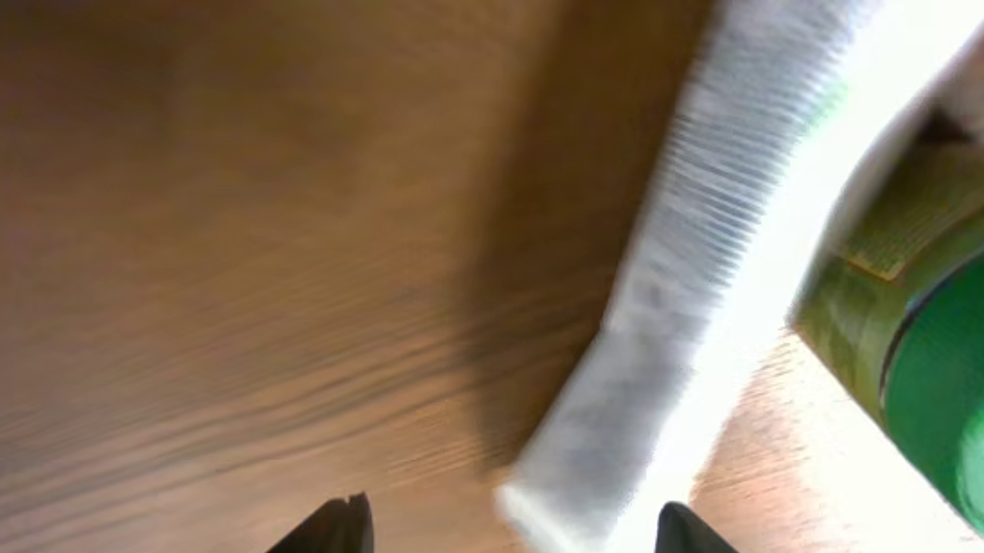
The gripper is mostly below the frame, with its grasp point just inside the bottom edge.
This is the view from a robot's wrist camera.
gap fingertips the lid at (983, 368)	3.4 inches
